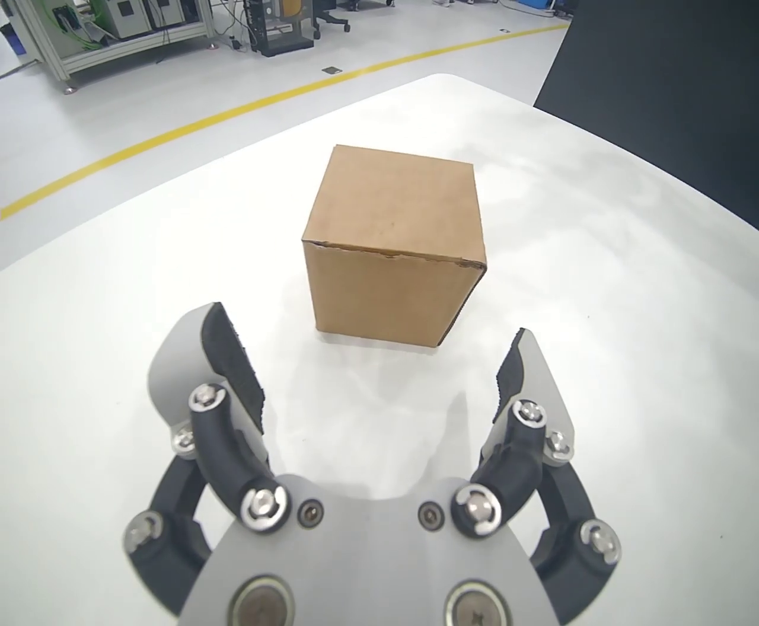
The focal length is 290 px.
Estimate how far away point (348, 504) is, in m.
0.059
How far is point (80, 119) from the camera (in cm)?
151.1
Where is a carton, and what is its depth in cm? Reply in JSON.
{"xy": [393, 255], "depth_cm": 12.5}
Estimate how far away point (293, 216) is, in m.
0.249
